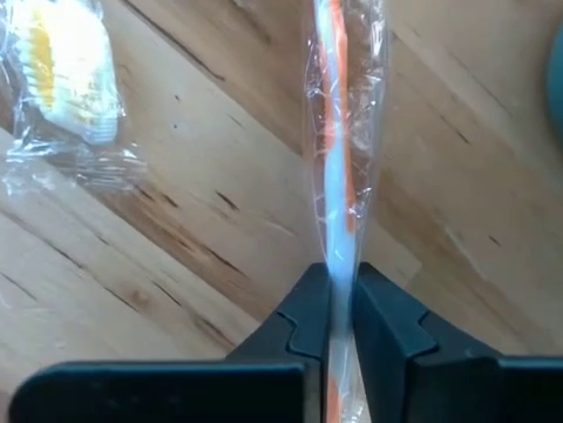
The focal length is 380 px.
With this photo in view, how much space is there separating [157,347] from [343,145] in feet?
0.25

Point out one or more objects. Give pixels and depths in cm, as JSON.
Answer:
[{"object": "wrapper", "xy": [338, 140], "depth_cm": 10.1}]

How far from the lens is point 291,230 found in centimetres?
10.7

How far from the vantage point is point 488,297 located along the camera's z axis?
0.369ft

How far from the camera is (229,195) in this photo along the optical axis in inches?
4.13

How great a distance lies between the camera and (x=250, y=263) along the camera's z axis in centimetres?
10.8

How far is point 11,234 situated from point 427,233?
0.372 feet

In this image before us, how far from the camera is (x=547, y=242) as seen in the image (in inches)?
4.39

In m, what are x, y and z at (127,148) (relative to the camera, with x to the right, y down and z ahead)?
(-0.040, -0.016, 0.102)

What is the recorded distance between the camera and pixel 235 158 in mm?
104

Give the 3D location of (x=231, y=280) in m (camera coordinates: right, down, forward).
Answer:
(-0.014, 0.019, 0.108)

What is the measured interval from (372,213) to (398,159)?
17mm

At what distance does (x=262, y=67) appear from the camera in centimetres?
10.1

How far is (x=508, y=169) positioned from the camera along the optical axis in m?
0.11

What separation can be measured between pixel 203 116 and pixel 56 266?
0.06 metres
